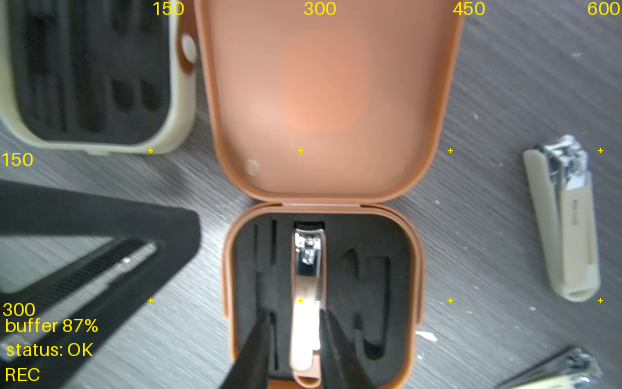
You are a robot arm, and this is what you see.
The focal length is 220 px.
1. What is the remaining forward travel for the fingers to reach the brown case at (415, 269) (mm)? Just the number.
21
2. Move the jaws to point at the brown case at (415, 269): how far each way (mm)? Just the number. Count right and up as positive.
(+56, +7)
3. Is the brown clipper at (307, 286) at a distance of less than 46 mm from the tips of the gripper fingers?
yes
